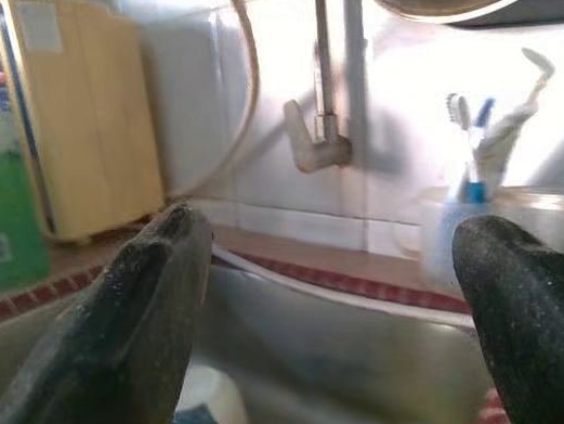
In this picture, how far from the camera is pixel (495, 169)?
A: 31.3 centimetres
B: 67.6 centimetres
A
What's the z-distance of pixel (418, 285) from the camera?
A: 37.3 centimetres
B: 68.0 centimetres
A
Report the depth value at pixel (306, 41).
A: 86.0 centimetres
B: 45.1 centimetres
B
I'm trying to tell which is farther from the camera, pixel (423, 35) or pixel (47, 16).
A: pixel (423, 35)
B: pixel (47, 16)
B
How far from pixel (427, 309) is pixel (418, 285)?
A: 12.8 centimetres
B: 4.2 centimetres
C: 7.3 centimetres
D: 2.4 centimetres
B
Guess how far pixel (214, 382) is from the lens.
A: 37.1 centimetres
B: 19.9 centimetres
A
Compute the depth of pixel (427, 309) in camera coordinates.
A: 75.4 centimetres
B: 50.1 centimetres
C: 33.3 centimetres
C
